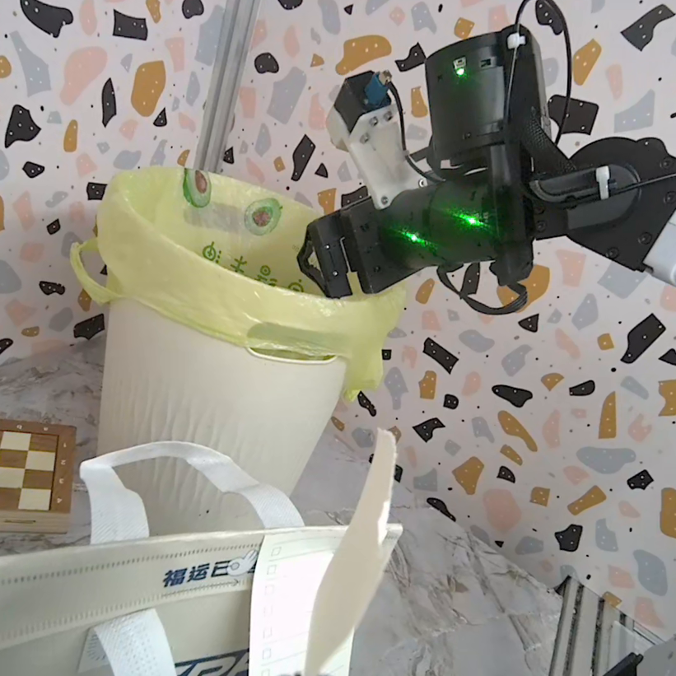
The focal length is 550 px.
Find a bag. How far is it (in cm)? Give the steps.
Pixel: (174, 266)
Opposite edges: (97, 214), (394, 327)
Apparent size = √((394 − 97)² + (327 − 214)²) = 318 px
Real size ≈ 25.7 cm
Distance = focal length × real size / apparent size = 550 × 25.7 / 318 = 44.4 cm
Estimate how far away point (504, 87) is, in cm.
32.9
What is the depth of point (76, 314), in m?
0.802
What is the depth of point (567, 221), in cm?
32.6
